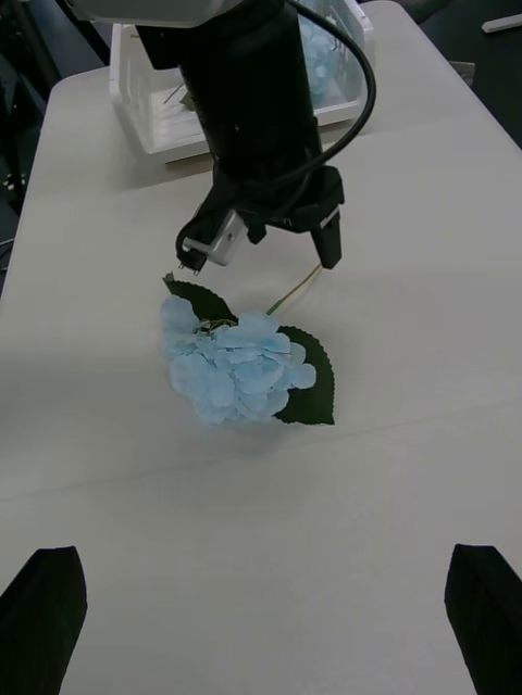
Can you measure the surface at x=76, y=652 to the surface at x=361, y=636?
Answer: Roughly 22.5cm
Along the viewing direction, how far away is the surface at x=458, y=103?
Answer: Roughly 64.6cm
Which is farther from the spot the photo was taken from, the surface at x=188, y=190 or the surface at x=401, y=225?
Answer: The surface at x=188, y=190
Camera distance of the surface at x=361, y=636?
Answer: Roughly 31.5cm
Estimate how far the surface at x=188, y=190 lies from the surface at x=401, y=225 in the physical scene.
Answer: Roughly 31.1cm
